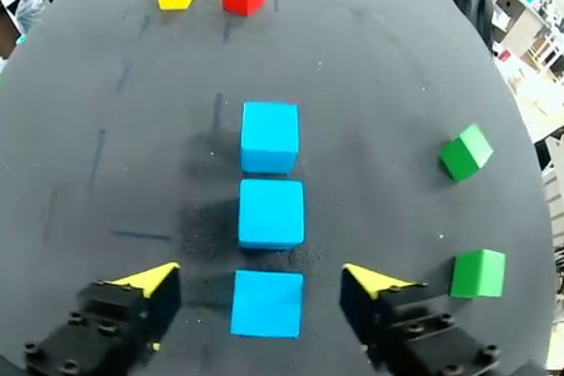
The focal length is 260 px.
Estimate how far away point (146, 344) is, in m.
0.07
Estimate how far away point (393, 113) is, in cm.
18.7
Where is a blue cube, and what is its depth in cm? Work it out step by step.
Position in the image: (270, 145)
Endpoints: (241, 138), (298, 138)
Apparent size = 298 - 241 = 57 px
Real size ≈ 3.0 cm
Depth = focal length * real size / apparent size = 260 * 3.0 / 57 = 13.7 cm
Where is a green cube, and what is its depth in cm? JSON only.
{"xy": [465, 153], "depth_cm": 14.9}
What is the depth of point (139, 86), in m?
0.18
